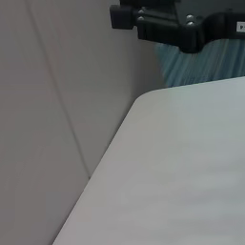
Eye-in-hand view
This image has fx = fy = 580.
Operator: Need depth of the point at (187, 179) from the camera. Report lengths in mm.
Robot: Somewhere near 606 mm.
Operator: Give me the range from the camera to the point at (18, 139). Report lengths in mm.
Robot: It's roughly 547 mm from the lens.
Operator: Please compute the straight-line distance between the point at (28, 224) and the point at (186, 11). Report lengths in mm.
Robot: Around 259 mm.
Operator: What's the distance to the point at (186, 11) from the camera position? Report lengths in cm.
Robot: 40.5 cm, roughly.
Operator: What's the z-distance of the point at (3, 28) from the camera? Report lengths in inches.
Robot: I'd estimate 21.6 in.
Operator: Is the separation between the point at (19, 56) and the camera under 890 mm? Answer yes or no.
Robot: yes
